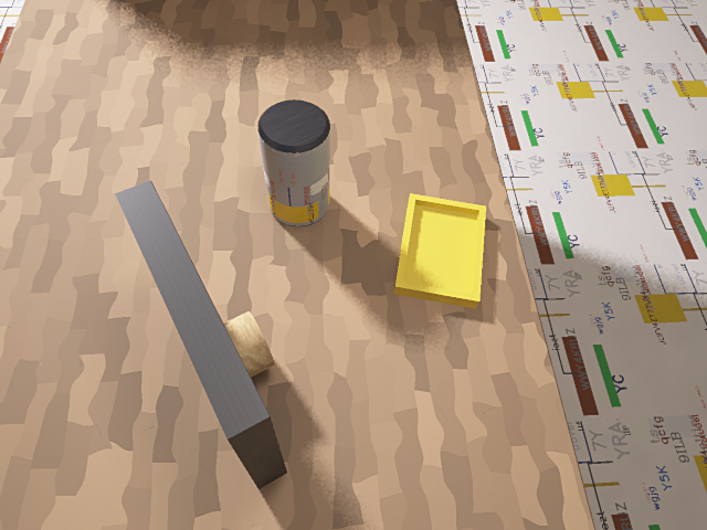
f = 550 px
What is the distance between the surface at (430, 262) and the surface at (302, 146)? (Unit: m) 0.179
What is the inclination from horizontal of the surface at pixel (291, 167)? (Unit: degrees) 90
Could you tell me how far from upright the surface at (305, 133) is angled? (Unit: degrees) 90
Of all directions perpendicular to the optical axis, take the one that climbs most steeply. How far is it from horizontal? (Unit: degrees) 31
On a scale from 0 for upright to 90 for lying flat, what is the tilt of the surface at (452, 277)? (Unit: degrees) 90
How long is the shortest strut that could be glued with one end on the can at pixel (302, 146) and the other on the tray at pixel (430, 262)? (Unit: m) 0.084
